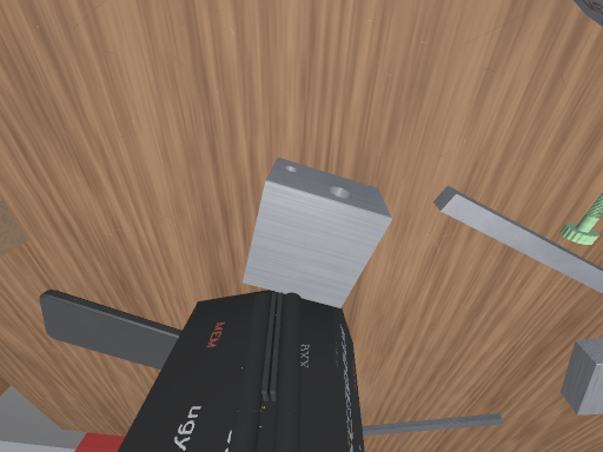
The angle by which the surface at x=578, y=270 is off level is 0°.
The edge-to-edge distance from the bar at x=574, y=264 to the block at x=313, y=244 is 1.3 inches.
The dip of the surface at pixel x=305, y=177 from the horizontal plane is 90°.
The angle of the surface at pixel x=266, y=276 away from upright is 90°.
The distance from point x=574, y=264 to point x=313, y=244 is 6.3 inches.
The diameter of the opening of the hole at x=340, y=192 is 0.5 inches.
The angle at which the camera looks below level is 57°.
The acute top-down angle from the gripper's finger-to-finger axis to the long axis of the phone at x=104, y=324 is 23°.
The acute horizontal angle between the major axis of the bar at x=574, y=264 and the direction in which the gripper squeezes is 25°.
